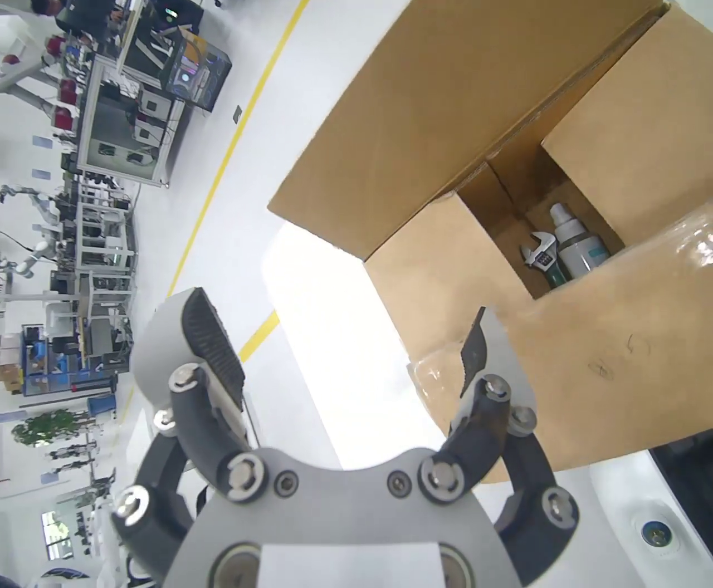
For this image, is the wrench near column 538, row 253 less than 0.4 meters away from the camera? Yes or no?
yes

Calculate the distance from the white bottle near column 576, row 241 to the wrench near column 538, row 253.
That's roughly 44 millimeters.

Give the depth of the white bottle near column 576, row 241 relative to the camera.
Close to 275 millimeters.

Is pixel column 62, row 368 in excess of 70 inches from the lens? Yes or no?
yes

